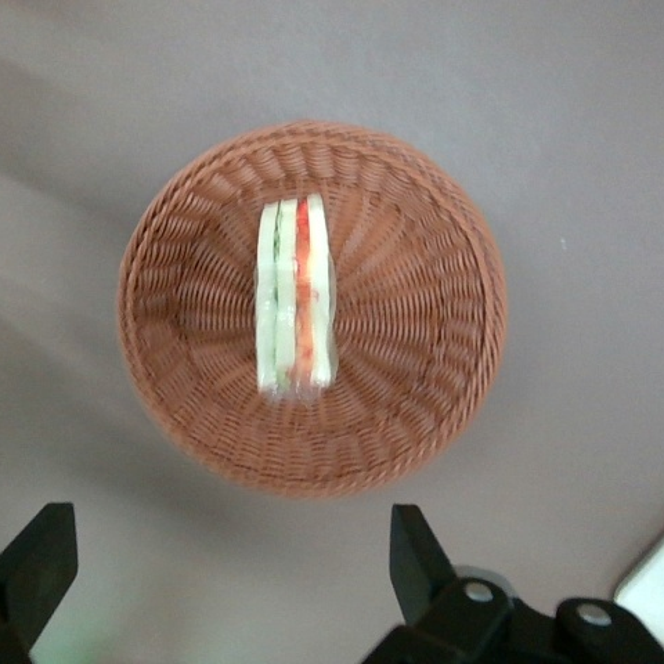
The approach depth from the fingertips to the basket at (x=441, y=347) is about 281 mm.
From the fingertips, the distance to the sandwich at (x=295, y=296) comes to 213 mm.
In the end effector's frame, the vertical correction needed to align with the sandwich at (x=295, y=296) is 47 mm up.
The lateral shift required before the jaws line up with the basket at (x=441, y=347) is 149 mm to the right.
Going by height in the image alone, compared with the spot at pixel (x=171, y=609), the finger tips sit higher.
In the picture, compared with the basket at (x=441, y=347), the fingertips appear lower.
